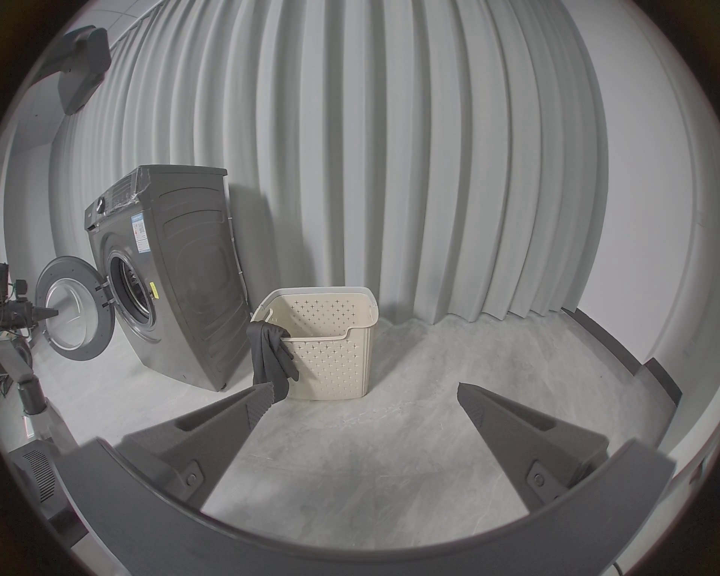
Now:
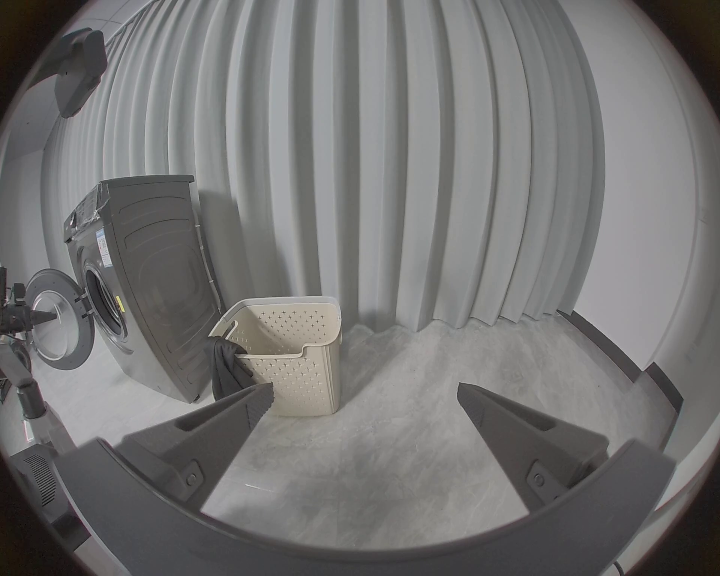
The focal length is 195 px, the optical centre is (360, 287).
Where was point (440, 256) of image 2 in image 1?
[456, 254]
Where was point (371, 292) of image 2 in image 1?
[393, 286]
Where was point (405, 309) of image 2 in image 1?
[423, 303]
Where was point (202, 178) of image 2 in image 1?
[232, 173]
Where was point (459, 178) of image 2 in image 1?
[475, 182]
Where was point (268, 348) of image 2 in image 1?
[297, 336]
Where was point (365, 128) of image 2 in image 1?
[392, 134]
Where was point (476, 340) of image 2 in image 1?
[487, 333]
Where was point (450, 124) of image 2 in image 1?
[468, 133]
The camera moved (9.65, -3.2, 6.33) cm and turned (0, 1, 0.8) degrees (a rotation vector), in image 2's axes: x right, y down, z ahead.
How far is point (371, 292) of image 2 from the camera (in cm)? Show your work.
Same point in image 1: (393, 286)
Lens distortion: small
Without the rotation = (393, 286) rotated by (0, -1, -0.8) degrees = (389, 286)
Shift in x = 389 - 371 = 18 px
Pixels from centre = 389 - 360 = 29 px
Depth = (focal length * move right - pixels from centre * move ahead) / shift = (195 * 9.65 - 29 * 6.33) / 18 = (1881.75 - 183.57) / 18 = 1698.18 / 18 = 94.3 cm
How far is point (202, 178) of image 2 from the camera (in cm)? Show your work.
Same point in image 1: (232, 173)
Lens distortion: too large to triangulate
Depth by eye ≈ 64.6 cm
